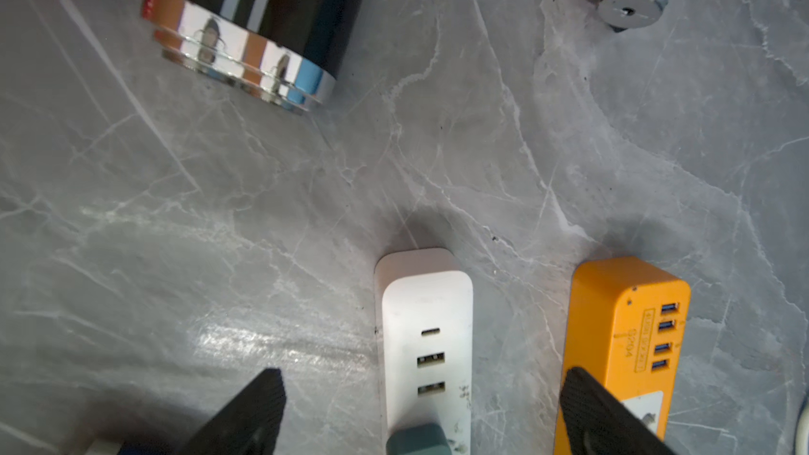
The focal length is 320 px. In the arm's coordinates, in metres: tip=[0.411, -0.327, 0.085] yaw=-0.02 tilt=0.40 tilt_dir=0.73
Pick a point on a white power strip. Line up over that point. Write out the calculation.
White power strip: pixel (424, 293)
Spot straight below the gripper: (397, 314)
Gap right in the picture: about 0.012 m
Gap up in the picture: about 0.007 m
Picture right, in the arm's axes = (cos(yaw), sin(yaw)) = (cos(-0.02), sin(-0.02)) = (1.000, -0.020)
Picture up, in the arm's axes = (-sin(yaw), cos(yaw)) = (0.020, 1.000)
Move = gap right * picture right + gap up * picture up = 0.012 * (1.000, -0.020) + 0.007 * (0.020, 1.000) = (0.012, 0.007) m
New position = tip + move = (0.411, -0.327) + (0.012, 0.007) = (0.423, -0.320) m
Distance to move = sqrt(0.012^2 + 0.007^2) = 0.014 m
Lined up before moving (within 0.02 m)? 0.014 < 0.02, so yes
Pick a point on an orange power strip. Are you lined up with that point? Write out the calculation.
Orange power strip: pixel (629, 300)
Spot straight below the gripper: (397, 314)
Gap right in the picture: about 0.115 m
Gap up in the picture: about -0.009 m, after correcting for the viewing angle (in raw pixels, the point is above the landing spot)
Picture right, in the arm's axes = (cos(yaw), sin(yaw)) = (cos(-0.02), sin(-0.02)) = (1.000, -0.020)
Picture up, in the arm's axes = (-sin(yaw), cos(yaw)) = (0.020, 1.000)
Move = gap right * picture right + gap up * picture up = 0.115 * (1.000, -0.020) + (-0.009) * (0.020, 1.000) = (0.115, -0.011) m
New position = tip + move = (0.411, -0.327) + (0.115, -0.011) = (0.526, -0.338) m
Distance to move = sqrt(0.115^2 + (-0.011)^2) = 0.116 m
Lined up (within 0.02 m)? 0.116 >= 0.02, so no
